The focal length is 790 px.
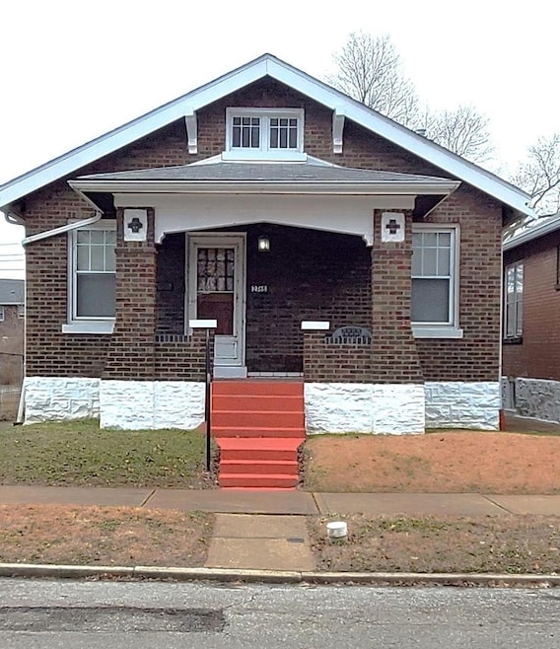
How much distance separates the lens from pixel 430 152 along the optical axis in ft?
43.2

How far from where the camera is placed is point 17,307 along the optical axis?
5401cm

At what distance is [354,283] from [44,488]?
6579mm

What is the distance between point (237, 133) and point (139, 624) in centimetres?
989

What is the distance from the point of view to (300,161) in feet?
44.0

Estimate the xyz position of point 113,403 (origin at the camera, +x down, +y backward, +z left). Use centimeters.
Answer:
(114, -1136, 239)

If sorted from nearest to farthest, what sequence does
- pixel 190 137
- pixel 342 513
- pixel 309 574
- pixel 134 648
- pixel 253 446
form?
pixel 134 648
pixel 309 574
pixel 342 513
pixel 253 446
pixel 190 137

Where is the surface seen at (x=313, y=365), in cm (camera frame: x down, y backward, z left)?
(59, -1141, -47)

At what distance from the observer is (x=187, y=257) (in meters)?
13.6

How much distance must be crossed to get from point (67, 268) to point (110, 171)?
1.80 metres

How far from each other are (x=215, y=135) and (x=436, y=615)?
979 centimetres

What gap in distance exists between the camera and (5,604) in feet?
18.6

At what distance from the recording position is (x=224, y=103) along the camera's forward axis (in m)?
13.5

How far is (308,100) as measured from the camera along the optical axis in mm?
13554

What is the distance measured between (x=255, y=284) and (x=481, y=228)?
391cm

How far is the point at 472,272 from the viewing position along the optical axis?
1329cm

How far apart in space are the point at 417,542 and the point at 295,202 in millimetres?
5976

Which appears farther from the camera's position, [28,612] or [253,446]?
[253,446]

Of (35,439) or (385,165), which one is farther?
(385,165)

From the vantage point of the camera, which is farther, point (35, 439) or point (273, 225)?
point (273, 225)

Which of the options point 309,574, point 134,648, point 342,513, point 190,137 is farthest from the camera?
point 190,137

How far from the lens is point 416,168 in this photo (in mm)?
13458

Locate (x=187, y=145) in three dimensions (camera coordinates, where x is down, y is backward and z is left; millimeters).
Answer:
(-3027, -13413, 1560)
